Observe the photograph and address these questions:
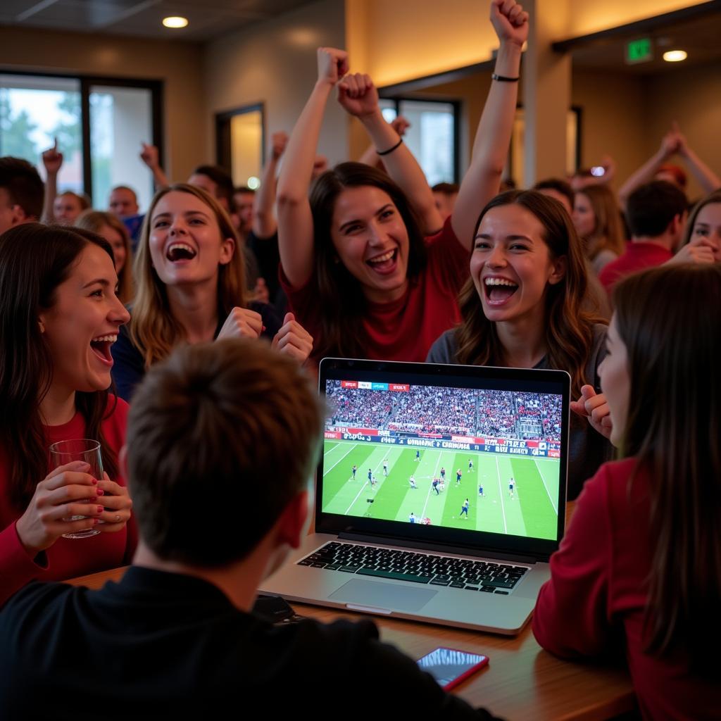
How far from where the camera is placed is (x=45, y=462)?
1.71m

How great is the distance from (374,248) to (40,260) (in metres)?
1.22

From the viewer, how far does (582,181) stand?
5.80 metres

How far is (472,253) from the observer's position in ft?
7.91

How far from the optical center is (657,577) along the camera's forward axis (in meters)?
1.11

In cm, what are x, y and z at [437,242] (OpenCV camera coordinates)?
(26, -40, 299)

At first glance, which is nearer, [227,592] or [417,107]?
[227,592]

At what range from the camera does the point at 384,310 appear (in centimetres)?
292

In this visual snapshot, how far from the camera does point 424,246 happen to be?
2984mm

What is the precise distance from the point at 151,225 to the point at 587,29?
3640mm

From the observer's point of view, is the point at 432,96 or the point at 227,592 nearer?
the point at 227,592

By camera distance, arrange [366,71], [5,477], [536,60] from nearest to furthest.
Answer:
[5,477] < [536,60] < [366,71]

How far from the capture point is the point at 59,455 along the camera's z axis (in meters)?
1.49

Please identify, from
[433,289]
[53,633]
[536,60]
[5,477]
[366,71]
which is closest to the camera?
[53,633]

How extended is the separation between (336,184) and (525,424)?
4.77 ft

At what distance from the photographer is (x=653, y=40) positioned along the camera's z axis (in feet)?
17.4

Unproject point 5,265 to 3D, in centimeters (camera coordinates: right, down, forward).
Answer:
(-72, -19, 177)

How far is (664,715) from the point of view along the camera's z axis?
1149 mm

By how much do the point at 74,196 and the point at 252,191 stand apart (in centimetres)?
124

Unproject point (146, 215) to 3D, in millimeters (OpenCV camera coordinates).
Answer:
(-758, -516, 3096)

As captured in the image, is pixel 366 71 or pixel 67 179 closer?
pixel 366 71

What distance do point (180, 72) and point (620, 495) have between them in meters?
8.68

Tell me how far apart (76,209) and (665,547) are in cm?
541
